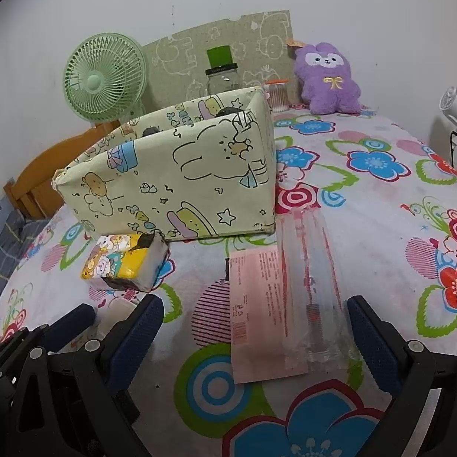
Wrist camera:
<question>To start with the rightmost of the two items in the image, which should the arm pick up, the purple plush toy at (330, 90) or the pink printed packet at (260, 308)?</question>
<answer>the purple plush toy</answer>
<question>Suppose a depth sensor read the purple plush toy at (330, 90) as exactly as far away as the pink printed packet at (260, 308), and the reading for the pink printed packet at (260, 308) was accurate. Was the reading for the purple plush toy at (330, 90) too low or too high?</question>
<answer>too low</answer>
<question>Taking error as where the robot ended minus where it should be, in image x increasing rightward: if it should be at the purple plush toy at (330, 90) but ended at the pink printed packet at (260, 308), is the error negative or positive?</question>
<answer>negative</answer>
